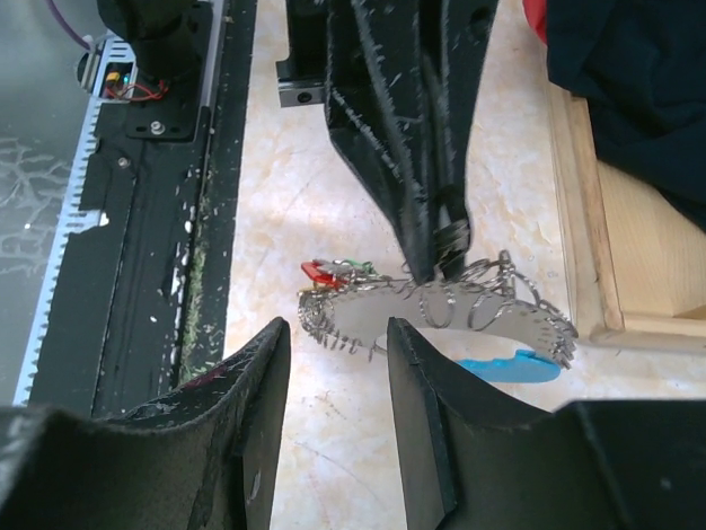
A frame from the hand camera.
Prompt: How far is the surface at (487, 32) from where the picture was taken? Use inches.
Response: 5.1

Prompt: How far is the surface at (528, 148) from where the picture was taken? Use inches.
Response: 18.9

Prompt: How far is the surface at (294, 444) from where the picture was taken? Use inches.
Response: 14.3

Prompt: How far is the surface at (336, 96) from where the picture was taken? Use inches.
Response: 6.4

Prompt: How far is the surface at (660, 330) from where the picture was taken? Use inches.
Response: 14.0

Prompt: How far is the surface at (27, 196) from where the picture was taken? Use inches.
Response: 16.9

